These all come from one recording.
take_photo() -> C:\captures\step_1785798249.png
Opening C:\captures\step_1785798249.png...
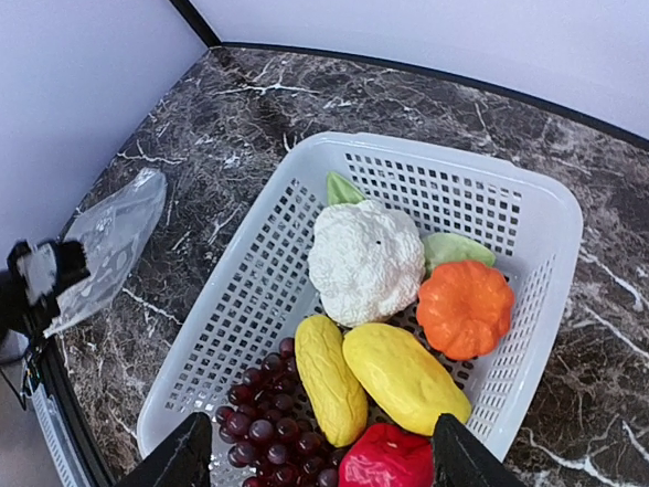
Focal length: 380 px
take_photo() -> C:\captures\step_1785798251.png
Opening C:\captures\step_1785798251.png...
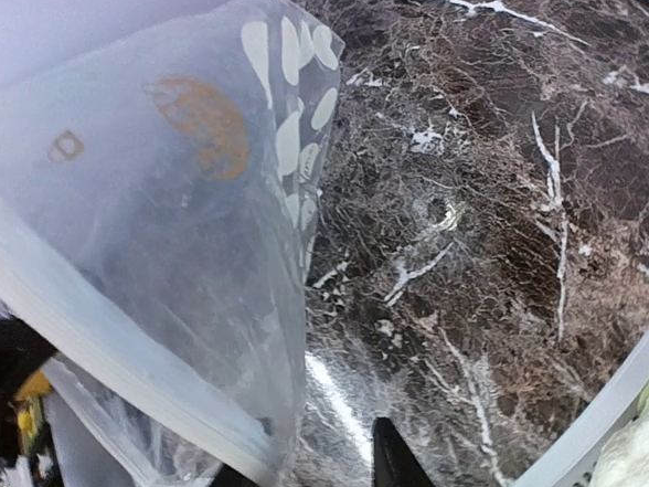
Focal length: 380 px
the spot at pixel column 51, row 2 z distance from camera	14.7 inches.
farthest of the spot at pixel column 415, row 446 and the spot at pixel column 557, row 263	The spot at pixel column 557, row 263.
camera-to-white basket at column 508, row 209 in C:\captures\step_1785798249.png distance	10.8 inches.
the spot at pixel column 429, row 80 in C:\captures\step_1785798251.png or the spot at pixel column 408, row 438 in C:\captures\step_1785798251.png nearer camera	The spot at pixel column 408, row 438 in C:\captures\step_1785798251.png.
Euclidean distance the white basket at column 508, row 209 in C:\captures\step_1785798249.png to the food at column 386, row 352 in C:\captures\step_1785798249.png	5.8 inches.
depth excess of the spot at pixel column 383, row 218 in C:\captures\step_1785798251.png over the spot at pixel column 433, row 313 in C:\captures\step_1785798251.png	1.7 inches.
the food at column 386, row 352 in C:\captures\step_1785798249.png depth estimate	11.0 inches.
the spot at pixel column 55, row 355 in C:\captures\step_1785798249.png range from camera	21.8 inches.
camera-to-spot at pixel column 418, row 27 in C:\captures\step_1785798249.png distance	17.6 inches.
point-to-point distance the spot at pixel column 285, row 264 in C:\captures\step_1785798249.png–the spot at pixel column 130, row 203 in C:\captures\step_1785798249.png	15.7 inches.
